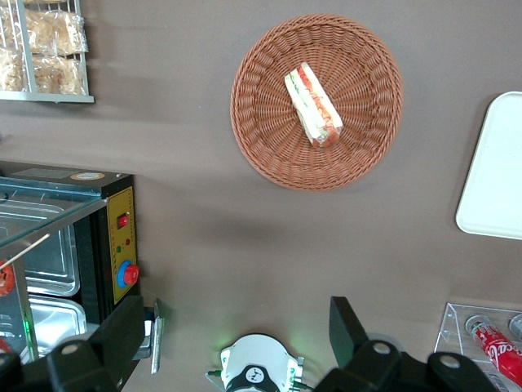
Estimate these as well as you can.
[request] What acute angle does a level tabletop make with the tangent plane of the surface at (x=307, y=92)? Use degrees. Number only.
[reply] 42
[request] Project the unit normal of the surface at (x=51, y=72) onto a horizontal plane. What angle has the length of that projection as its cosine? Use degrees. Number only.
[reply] 55
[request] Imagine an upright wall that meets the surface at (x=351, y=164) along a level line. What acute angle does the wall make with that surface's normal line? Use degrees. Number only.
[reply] 49
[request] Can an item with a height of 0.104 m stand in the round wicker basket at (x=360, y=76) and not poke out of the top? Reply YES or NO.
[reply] NO
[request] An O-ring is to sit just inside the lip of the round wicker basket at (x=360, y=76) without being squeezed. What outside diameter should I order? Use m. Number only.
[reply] 0.276
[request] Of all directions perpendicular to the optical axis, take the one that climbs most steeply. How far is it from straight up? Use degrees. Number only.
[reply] 73
